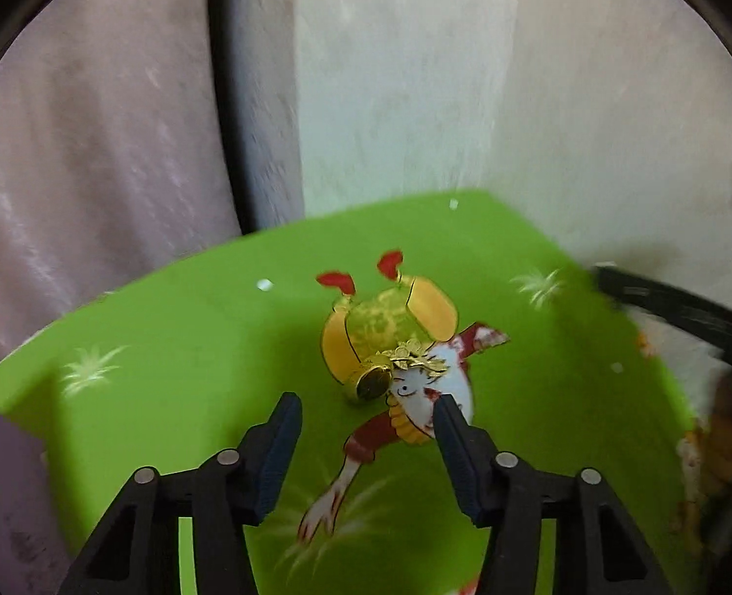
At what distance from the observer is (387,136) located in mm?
247

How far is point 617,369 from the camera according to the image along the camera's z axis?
6.68 inches

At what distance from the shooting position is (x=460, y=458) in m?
0.08

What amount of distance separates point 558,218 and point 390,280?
0.20 meters

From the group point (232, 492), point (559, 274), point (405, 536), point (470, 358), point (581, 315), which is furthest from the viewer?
point (559, 274)

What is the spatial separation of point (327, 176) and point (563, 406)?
25.4 centimetres

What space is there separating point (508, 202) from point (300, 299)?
0.861ft

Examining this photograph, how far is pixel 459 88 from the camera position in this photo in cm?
23.4

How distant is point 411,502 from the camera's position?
119 mm

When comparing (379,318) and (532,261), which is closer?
(379,318)

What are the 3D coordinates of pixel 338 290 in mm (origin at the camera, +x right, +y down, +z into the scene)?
(-19, -5, 208)

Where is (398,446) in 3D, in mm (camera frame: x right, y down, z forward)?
(17, 74, 138)

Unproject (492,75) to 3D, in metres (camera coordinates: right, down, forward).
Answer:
(0.129, -0.234, 0.230)

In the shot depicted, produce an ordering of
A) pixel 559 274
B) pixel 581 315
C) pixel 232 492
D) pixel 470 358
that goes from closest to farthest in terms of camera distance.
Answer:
pixel 232 492 → pixel 470 358 → pixel 581 315 → pixel 559 274

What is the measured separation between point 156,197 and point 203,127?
13.0cm

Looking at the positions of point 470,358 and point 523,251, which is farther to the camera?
point 523,251

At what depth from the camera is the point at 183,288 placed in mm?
201

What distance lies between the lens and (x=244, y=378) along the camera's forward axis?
0.522ft

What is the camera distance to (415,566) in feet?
0.31

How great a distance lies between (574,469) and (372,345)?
0.15m

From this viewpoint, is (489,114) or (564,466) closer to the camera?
(564,466)

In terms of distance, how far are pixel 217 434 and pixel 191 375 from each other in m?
0.04

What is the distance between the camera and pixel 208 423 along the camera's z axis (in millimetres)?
138
